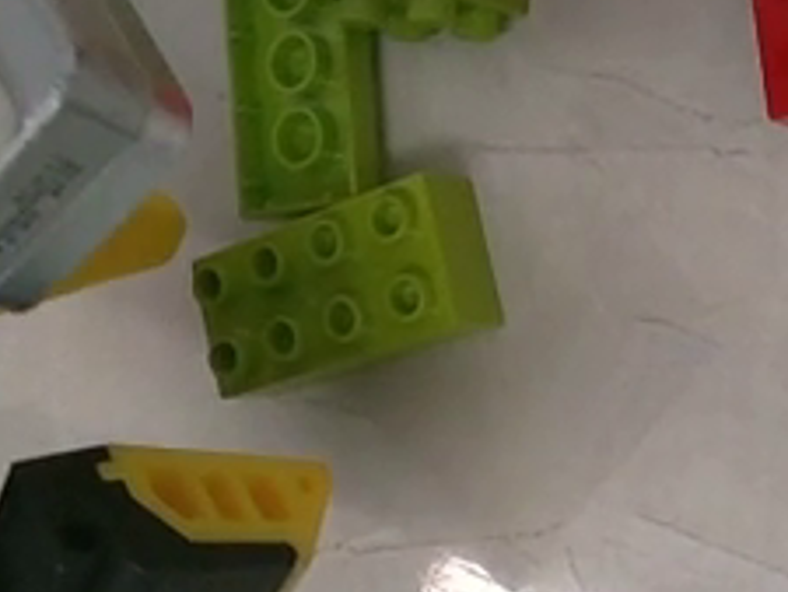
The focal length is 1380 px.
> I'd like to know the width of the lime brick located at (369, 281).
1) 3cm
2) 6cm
1)
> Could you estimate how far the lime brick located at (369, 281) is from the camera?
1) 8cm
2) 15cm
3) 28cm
3)
